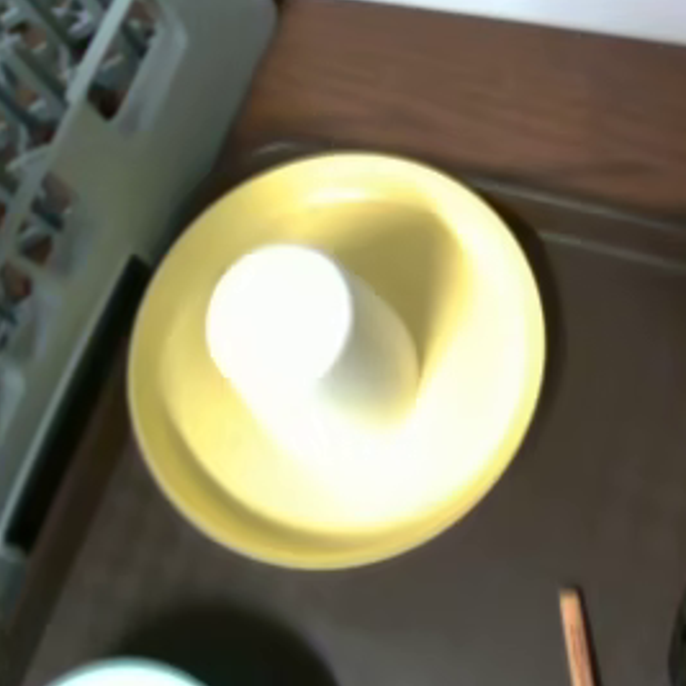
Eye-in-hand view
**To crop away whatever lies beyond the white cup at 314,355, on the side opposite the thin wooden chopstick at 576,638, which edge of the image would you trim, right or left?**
Left.

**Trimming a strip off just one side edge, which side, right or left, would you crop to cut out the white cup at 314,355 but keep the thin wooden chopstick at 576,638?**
Left.

